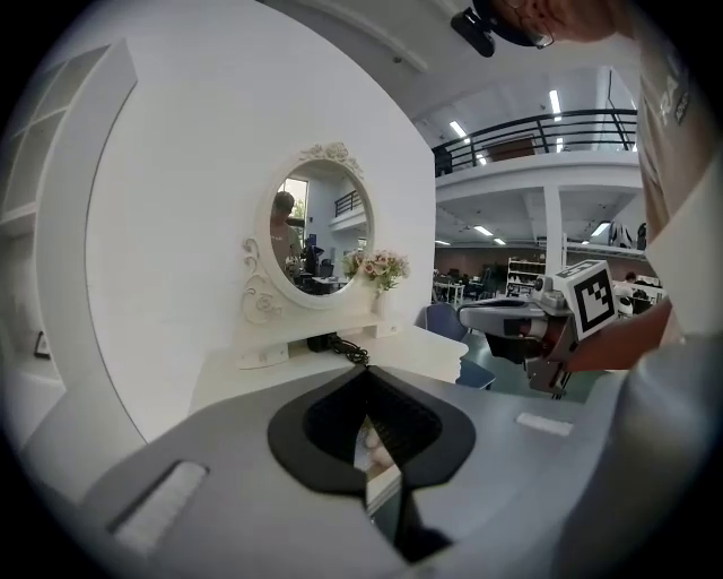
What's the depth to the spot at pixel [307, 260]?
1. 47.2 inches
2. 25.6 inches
2
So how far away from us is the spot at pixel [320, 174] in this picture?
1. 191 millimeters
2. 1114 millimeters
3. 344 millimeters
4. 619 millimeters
4
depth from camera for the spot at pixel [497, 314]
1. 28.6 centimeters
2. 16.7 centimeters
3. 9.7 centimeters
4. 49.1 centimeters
2
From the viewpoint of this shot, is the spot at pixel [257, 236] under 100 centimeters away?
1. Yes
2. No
1
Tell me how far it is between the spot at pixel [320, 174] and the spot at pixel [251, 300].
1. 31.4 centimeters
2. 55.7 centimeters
2
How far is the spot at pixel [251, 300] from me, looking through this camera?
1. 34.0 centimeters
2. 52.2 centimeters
2
